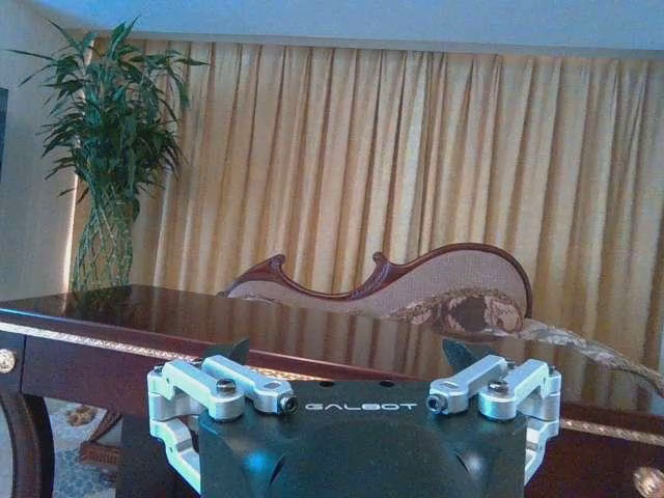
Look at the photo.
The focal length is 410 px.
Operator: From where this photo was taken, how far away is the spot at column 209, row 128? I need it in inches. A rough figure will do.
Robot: 116 inches.
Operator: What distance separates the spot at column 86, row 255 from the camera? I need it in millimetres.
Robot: 2354 millimetres.
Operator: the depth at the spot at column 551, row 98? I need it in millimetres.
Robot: Around 2608 millimetres.
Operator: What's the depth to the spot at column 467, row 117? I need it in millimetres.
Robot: Looks like 2707 millimetres.
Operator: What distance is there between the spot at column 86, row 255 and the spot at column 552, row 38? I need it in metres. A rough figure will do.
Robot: That's roughly 2.95 metres.
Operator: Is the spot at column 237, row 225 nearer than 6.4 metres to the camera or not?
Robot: Yes
